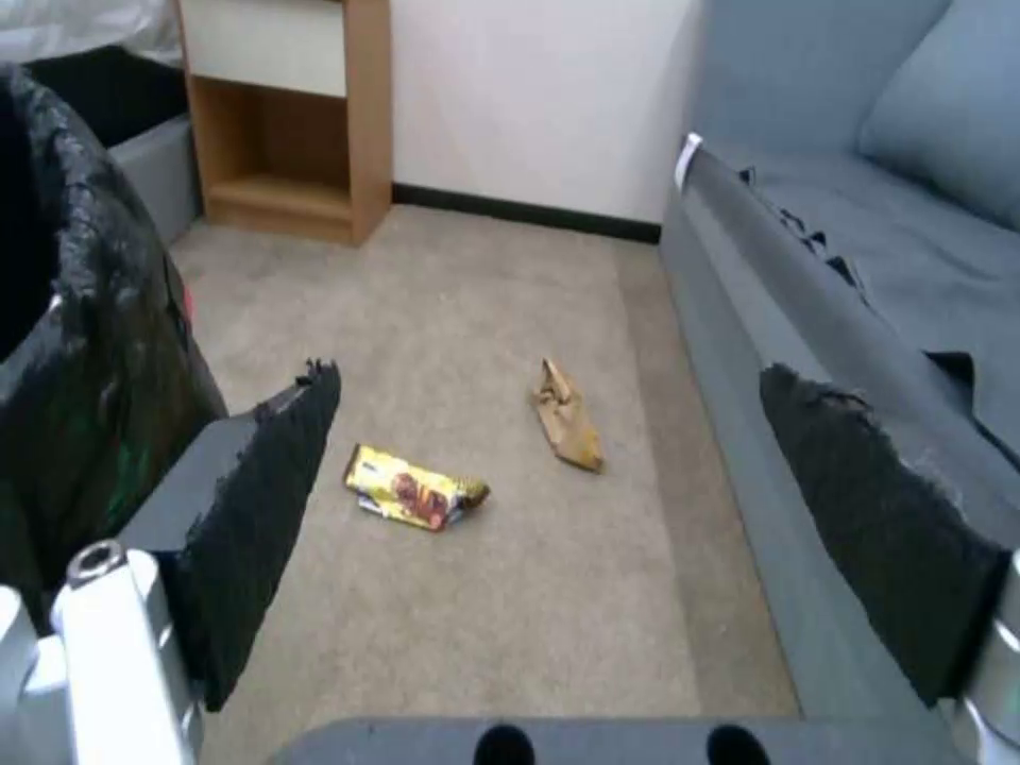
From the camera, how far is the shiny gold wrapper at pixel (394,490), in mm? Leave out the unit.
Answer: 717
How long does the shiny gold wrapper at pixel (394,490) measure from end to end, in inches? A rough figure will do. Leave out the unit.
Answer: 7
